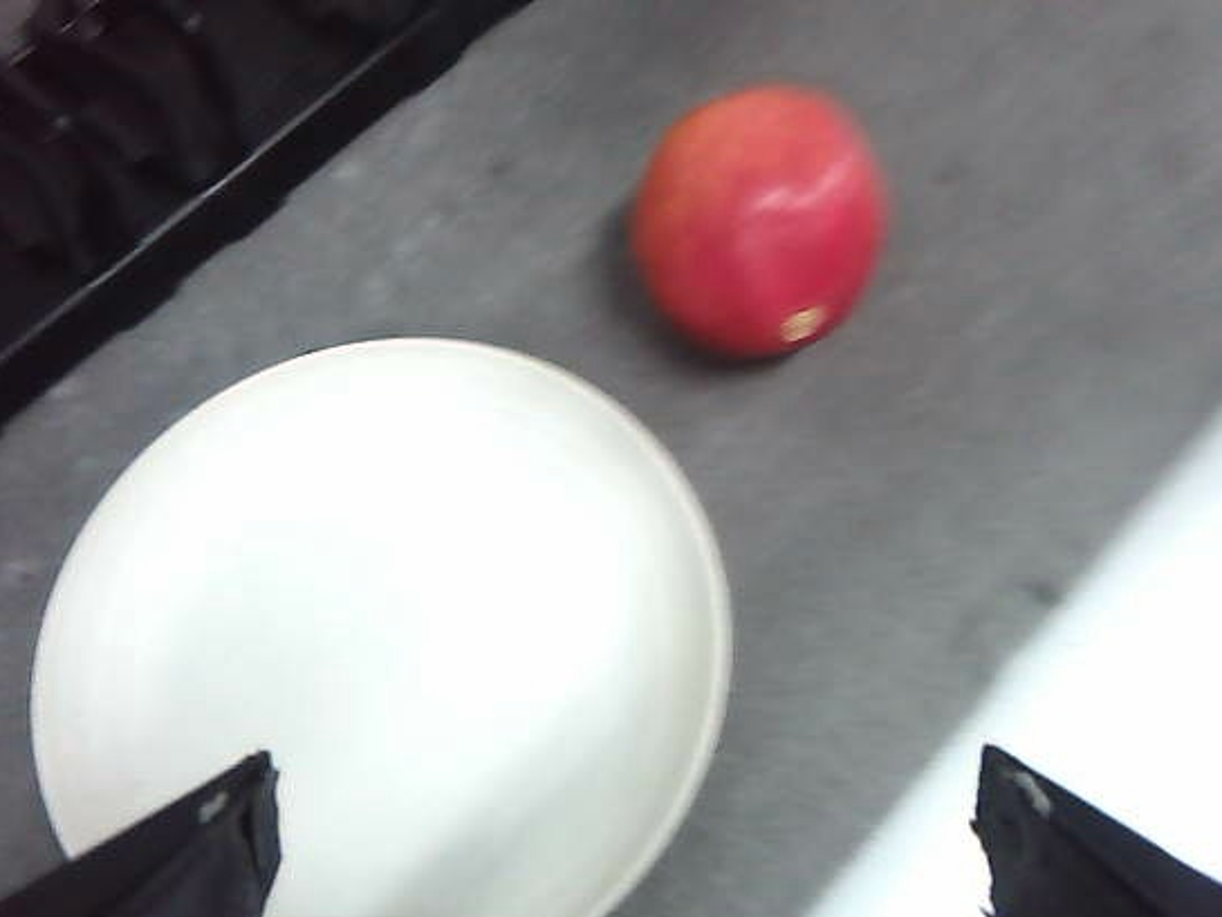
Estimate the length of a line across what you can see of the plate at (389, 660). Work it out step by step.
True size ≈ 20.4 cm
Opposite edges: (140, 456), (638, 881)
Apparent size = √((638 - 140)² + (881 - 456)²) = 655 px
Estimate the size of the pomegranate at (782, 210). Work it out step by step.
True size ≈ 8.2 cm
Opposite edges: (641, 281), (878, 163)
Apparent size = √((878 - 641)² + (281 - 163)²) = 265 px
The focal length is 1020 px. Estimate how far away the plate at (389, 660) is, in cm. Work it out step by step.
Distance = focal length × true size / apparent size = 1020 × 20.4 / 655 = 31.8 cm
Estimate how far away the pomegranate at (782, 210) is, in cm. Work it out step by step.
Distance = focal length × true size / apparent size = 1020 × 8.2 / 265 = 31.6 cm
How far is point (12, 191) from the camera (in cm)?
36.7
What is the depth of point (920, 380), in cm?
35.8
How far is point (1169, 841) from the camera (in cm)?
30.7
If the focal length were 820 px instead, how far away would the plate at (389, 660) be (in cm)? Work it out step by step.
Distance = focal length × true size / apparent size = 820 × 20.4 / 655 = 25.5 cm
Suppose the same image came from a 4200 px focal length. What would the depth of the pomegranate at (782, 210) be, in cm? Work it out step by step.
Distance = focal length × true size / apparent size = 4200 × 8.2 / 265 = 130.0 cm
